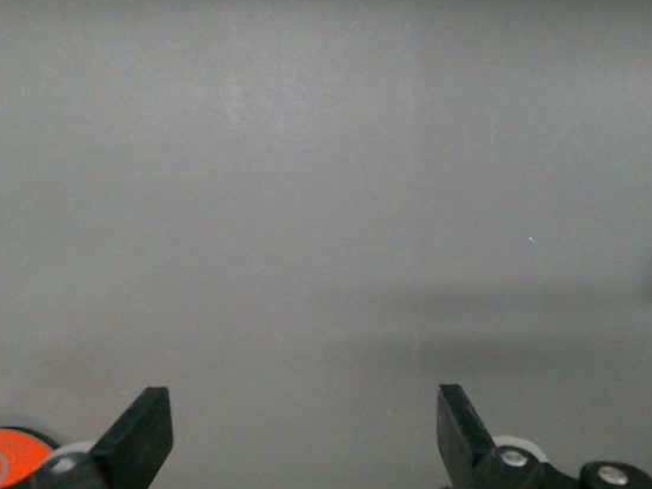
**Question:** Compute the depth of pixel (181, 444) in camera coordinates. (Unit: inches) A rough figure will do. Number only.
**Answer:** 24

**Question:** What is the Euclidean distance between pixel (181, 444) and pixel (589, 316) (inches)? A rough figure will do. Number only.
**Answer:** 21

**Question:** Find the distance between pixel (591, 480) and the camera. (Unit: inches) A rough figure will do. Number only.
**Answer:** 4

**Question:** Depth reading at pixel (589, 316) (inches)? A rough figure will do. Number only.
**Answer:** 21

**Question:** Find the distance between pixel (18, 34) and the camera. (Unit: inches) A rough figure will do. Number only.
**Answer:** 21

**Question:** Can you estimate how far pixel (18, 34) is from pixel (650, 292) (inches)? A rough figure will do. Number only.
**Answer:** 32

